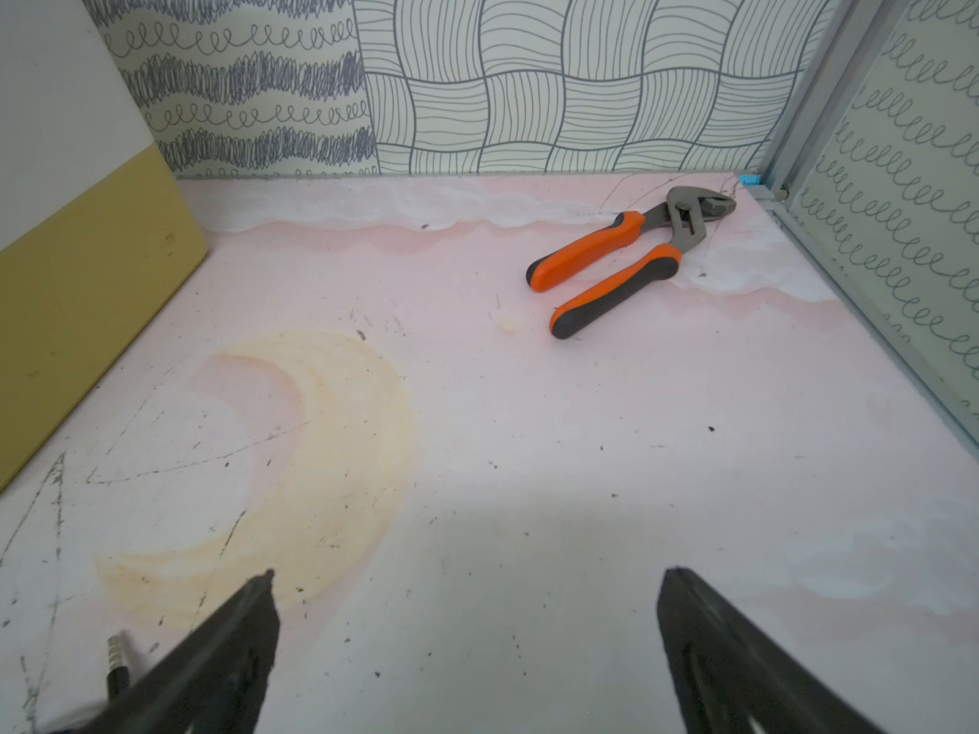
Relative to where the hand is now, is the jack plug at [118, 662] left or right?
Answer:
Pretty sure it's left.
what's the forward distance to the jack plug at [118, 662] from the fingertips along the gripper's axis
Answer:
Looks like 2.3 cm.
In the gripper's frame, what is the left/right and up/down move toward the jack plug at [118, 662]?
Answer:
Shift 12.6 cm left and 7.0 cm down.
